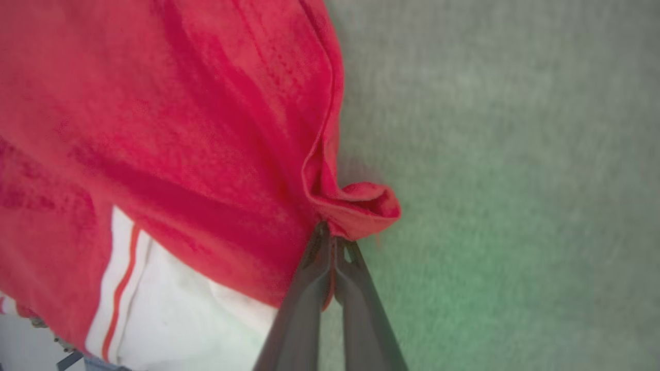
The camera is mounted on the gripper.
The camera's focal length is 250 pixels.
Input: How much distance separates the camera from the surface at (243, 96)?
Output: 8.8 cm
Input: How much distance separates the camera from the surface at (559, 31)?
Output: 6.4 cm
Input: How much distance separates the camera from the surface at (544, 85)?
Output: 6.8 cm
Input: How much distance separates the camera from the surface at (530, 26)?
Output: 6.5 cm
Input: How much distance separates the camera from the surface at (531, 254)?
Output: 7.9 cm
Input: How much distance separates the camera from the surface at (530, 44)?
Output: 6.6 cm
